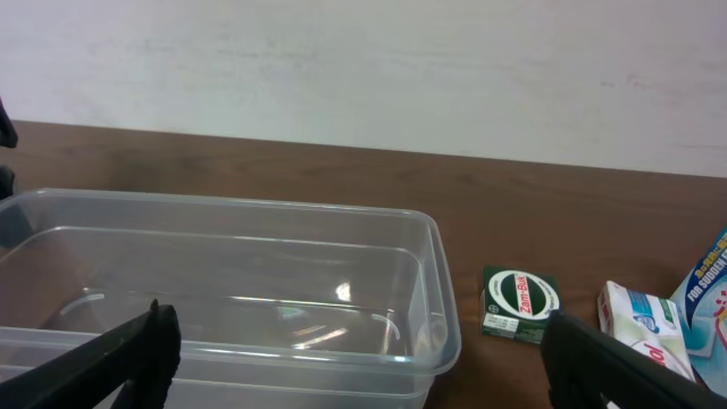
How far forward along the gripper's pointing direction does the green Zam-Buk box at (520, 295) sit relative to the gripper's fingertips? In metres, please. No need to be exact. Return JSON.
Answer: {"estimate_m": 0.17}
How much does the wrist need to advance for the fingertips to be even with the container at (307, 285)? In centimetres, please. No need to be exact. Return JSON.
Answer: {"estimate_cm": 18}
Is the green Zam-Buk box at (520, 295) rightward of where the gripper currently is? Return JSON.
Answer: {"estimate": true}
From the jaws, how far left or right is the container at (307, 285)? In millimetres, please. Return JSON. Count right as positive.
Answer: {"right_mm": -45}
